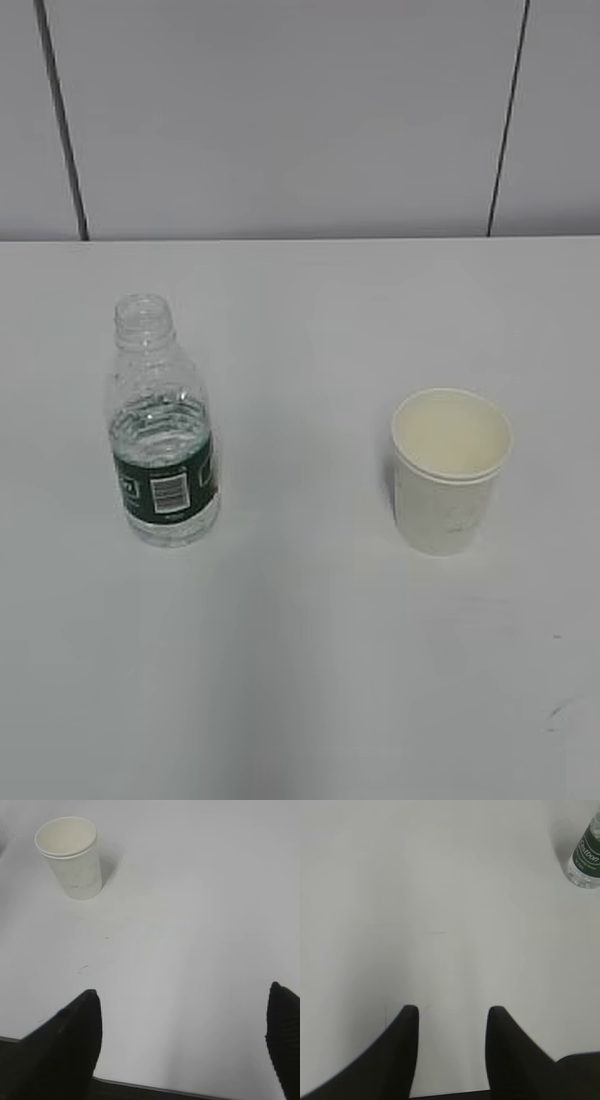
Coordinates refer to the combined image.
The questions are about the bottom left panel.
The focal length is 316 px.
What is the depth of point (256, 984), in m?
0.371
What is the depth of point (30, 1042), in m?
0.083
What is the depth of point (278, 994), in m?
0.111
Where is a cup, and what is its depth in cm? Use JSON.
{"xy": [71, 857], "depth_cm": 37.4}
